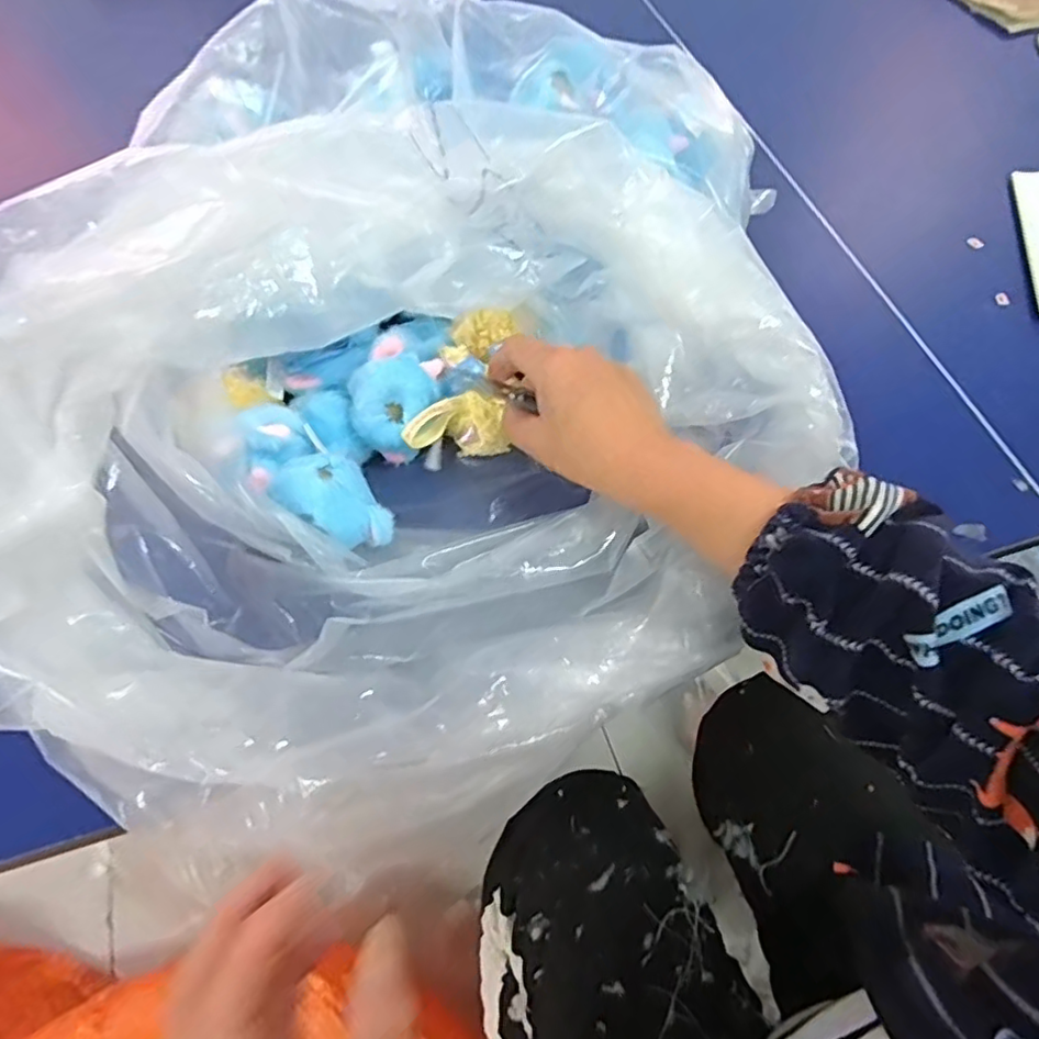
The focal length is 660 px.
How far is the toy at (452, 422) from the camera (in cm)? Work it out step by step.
Edge pixels: (402, 435), (503, 419)
True span ≈ 6.3 cm
Span in pixels = √((503 - 402)² + (435 - 419)²) = 102 px
Depth = focal length · true span / span in pixels = 660 · 6.3 / 102 = 40.8 cm
